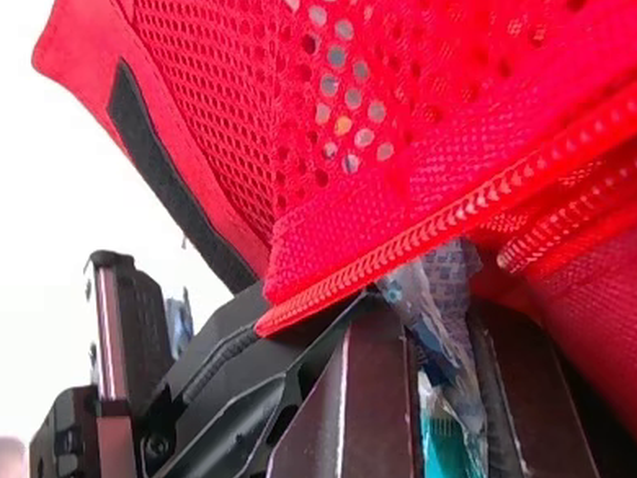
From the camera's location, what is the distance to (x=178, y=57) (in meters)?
0.142

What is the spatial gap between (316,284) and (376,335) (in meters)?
0.017

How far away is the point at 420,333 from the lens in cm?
8.4

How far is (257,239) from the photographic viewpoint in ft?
0.442

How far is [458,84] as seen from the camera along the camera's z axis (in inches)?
2.91

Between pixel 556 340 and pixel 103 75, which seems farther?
pixel 103 75

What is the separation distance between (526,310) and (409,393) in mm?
22

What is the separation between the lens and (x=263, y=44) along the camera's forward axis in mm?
109

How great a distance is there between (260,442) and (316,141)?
2.10 inches

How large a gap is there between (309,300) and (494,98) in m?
0.039

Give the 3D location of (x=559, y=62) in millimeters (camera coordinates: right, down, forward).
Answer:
(23, -17, 61)

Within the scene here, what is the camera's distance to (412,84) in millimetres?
80

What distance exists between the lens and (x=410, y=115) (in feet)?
0.265

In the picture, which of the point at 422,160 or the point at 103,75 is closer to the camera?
the point at 422,160

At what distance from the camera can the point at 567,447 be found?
0.059 metres

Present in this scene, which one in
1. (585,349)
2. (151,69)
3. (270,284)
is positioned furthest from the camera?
(151,69)

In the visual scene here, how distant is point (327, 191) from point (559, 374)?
4.2 cm

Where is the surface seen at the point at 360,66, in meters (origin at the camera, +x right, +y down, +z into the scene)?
(0.006, -0.023, 0.089)

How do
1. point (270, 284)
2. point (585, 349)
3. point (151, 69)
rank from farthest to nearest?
point (151, 69)
point (270, 284)
point (585, 349)

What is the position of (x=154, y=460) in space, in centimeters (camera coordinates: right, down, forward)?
(-3.3, 4.4, 12.7)

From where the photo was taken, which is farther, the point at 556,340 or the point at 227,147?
the point at 227,147

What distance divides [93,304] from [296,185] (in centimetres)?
7.9

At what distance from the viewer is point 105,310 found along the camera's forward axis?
153 millimetres
